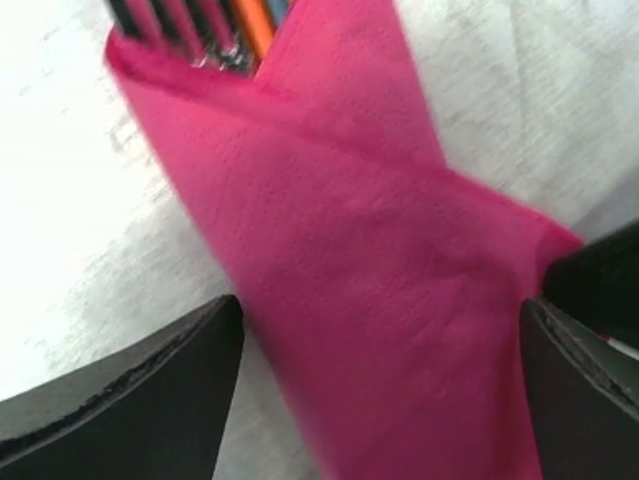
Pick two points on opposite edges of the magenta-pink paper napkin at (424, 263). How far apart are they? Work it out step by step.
True size ≈ 6.8 cm
Edge pixels: (264, 348), (528, 210)
Apparent size = sqrt((528 - 264)^2 + (348 - 210)^2) = 298 px
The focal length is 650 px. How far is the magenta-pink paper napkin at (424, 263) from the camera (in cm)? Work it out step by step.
Distance = focal length * true size / apparent size = 650 * 6.8 / 298 = 14.8 cm
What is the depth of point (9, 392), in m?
0.144
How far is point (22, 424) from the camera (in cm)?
7.6
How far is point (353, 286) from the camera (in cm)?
13.7
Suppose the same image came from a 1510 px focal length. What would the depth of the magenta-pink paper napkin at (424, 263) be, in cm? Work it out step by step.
Distance = focal length * true size / apparent size = 1510 * 6.8 / 298 = 34.5 cm
